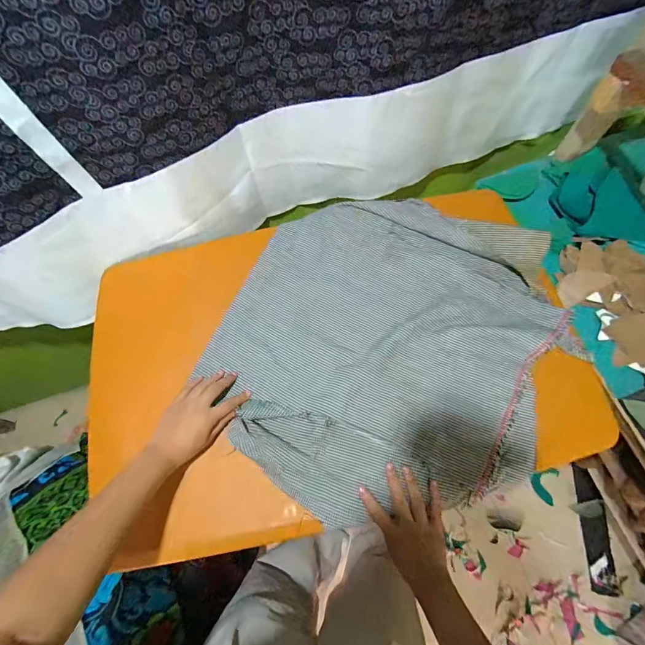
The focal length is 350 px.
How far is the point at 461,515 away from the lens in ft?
3.488

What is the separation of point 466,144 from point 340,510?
0.709 m

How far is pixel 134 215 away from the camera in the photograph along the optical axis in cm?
55.8

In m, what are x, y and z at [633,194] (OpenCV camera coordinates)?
(0.648, -0.267, 0.719)

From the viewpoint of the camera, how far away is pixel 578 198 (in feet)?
2.306

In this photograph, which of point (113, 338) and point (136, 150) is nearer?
point (136, 150)

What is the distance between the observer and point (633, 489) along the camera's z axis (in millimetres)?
723

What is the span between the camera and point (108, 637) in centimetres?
46.7

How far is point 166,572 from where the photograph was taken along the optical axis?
0.501 meters

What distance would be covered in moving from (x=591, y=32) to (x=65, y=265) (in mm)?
955

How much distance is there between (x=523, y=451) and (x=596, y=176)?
608 mm

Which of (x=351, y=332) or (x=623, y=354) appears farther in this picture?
(x=623, y=354)

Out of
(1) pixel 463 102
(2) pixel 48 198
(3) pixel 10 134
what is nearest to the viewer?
(3) pixel 10 134

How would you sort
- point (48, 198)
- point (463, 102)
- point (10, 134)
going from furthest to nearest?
point (463, 102)
point (48, 198)
point (10, 134)

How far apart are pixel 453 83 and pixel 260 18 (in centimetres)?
32.3

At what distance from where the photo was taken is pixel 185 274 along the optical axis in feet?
2.351

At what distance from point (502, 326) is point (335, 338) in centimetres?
25.8

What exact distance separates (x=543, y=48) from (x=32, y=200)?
0.801 m

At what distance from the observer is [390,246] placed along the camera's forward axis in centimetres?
59.3

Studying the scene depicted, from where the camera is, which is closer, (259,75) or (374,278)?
(259,75)

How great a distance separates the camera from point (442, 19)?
45.8cm

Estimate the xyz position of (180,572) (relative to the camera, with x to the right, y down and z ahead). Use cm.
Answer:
(-22.0, 38.8, 53.6)

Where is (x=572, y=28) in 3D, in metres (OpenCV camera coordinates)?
(0.398, -0.469, 0.550)
